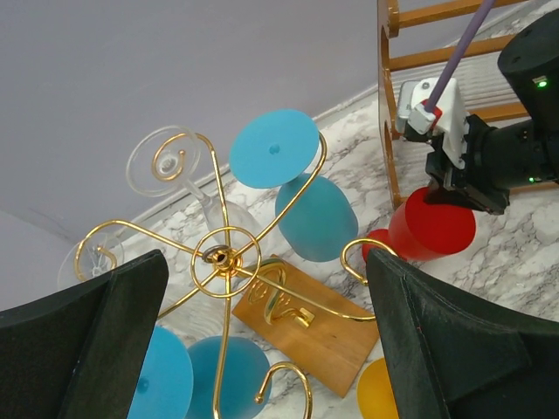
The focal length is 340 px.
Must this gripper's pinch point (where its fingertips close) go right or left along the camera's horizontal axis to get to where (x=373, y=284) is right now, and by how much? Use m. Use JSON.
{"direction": "right", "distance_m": 0.045}

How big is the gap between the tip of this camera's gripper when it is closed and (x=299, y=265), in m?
0.441

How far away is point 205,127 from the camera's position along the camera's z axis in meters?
0.633

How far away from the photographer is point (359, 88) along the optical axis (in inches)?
28.49

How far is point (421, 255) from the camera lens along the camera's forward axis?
1.309 ft

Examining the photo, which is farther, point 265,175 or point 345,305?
point 345,305

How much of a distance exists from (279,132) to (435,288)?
20.5 centimetres

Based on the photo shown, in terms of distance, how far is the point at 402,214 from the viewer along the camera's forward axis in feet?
1.312

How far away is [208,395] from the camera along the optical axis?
0.247 metres

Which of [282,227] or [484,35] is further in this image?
[484,35]

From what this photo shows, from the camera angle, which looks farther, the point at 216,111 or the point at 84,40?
the point at 216,111

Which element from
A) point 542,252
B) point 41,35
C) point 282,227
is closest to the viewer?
point 282,227

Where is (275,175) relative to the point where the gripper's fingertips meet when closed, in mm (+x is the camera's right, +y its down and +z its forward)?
(2, -47, 108)

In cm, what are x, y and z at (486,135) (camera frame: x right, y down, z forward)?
(18.4, -7.1, 30.5)

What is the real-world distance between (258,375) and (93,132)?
1.497 ft

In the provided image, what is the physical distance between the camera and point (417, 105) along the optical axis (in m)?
0.274

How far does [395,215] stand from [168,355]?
31.1cm

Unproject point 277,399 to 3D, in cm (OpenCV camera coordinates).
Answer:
(-0.8, 27.3, 50.2)

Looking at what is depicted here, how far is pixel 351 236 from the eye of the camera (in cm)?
38.1

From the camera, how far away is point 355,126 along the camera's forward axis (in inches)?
26.93

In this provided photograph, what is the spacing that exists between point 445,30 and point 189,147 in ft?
2.148

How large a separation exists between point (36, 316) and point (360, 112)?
69.6cm

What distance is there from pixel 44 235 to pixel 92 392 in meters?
0.675

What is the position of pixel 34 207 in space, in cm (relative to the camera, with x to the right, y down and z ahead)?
(-44.1, -1.2, 60.1)

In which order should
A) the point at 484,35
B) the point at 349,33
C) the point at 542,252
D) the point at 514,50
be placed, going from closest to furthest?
the point at 514,50 → the point at 542,252 → the point at 349,33 → the point at 484,35

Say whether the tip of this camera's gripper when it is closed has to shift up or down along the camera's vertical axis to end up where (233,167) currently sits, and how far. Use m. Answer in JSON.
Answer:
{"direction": "up", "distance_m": 0.056}

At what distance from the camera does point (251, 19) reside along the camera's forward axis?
1.682ft
